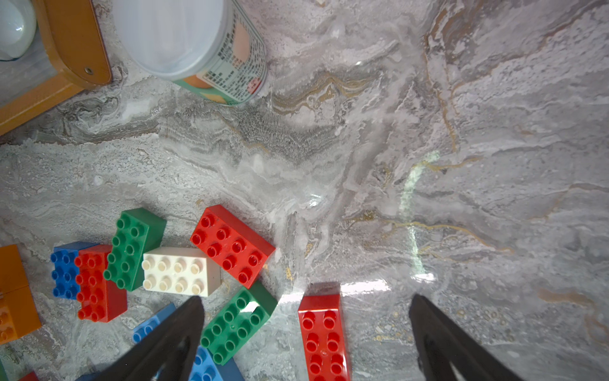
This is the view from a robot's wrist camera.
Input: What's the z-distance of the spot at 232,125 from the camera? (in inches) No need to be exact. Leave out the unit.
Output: 7
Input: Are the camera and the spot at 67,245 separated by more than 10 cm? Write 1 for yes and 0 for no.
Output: 1
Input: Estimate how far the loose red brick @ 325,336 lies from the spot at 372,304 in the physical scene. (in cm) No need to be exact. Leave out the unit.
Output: 4
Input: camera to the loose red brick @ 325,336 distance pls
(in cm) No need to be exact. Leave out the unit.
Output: 16
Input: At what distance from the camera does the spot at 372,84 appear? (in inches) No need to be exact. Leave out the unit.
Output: 6
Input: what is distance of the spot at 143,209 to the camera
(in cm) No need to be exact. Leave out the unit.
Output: 21
